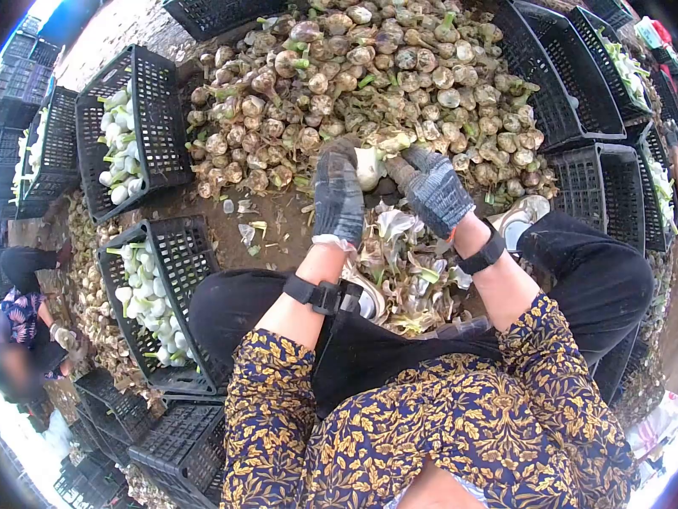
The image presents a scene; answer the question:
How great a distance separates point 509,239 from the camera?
505 mm

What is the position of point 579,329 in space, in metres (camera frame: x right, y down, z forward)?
(0.358, 0.112, 0.247)

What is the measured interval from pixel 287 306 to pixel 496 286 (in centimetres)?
23.3

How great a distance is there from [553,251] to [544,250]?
0.087 feet

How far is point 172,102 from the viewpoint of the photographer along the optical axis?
564mm

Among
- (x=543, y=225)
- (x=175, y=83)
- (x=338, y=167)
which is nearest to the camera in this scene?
(x=338, y=167)

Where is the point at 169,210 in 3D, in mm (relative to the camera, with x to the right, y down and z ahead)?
(-546, -141, 699)

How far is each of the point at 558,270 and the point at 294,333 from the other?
1.486ft

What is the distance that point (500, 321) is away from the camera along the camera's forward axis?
0.848ft

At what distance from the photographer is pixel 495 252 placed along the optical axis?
237 millimetres

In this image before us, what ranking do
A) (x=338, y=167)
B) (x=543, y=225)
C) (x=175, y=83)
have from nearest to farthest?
1. (x=338, y=167)
2. (x=543, y=225)
3. (x=175, y=83)

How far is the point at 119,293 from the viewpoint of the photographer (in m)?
0.545

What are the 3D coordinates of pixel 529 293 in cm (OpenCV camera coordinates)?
(21.1, 4.3, 23.0)

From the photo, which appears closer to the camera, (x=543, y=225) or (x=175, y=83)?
(x=543, y=225)

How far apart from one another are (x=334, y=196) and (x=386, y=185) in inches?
2.67

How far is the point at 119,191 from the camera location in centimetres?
54.0

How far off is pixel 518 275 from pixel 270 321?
0.282 m

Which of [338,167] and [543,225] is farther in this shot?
[543,225]

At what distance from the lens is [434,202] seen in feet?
0.790

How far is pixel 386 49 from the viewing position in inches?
16.95

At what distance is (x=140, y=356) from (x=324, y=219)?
75.7 centimetres

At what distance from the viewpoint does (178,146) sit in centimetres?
61.2
